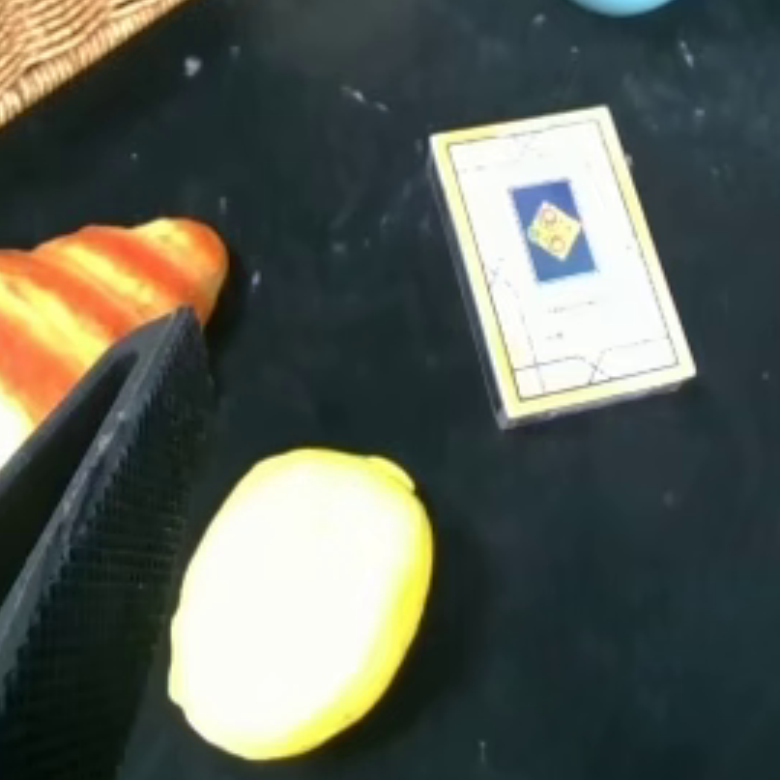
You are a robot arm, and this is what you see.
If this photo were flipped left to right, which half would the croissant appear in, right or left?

Right

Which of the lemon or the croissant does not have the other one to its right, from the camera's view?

The lemon

